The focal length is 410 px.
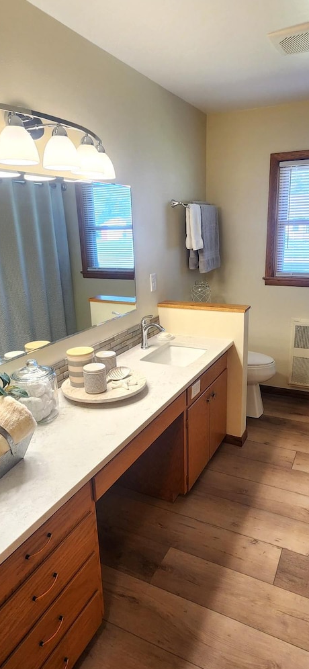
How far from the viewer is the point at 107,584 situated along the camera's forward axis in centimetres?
173

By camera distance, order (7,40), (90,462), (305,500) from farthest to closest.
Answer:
(305,500) > (7,40) > (90,462)

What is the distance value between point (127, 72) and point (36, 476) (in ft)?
7.05

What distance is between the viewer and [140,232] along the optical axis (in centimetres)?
249

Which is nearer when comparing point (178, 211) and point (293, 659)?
point (293, 659)

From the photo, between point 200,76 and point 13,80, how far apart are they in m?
1.36

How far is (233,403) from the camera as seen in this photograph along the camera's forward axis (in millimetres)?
2725

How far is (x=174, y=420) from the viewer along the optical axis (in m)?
2.03

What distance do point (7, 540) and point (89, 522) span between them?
385mm

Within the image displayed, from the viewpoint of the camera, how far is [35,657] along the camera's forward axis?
1108 millimetres

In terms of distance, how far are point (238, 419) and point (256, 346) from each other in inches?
43.0

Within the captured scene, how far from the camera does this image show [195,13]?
1756 mm

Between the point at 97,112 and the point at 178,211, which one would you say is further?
the point at 178,211

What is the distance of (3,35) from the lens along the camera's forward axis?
1515mm

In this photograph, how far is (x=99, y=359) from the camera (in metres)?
1.88

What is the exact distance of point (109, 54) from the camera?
6.92ft

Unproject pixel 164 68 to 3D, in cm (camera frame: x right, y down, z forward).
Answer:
(6, -150, 235)

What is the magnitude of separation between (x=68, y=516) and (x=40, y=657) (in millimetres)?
392

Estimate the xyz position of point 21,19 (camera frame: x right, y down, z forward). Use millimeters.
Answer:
(-504, -1197, 1590)

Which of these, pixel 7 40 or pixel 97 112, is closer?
pixel 7 40

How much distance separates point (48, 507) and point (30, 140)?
1241mm

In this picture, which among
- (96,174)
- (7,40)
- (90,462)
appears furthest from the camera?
(96,174)

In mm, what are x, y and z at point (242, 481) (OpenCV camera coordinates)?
(527, 888, 2395)
